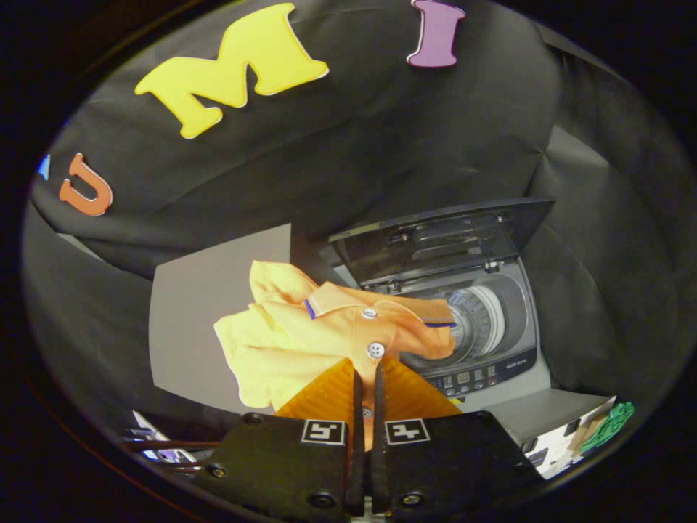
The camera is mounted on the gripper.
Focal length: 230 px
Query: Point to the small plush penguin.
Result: No small plush penguin in this image
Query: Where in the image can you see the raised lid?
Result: x=441, y=237
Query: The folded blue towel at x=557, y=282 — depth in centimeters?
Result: Folded blue towel not visible
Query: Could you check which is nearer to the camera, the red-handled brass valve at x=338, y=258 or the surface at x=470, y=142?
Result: No red-handled brass valve in this image
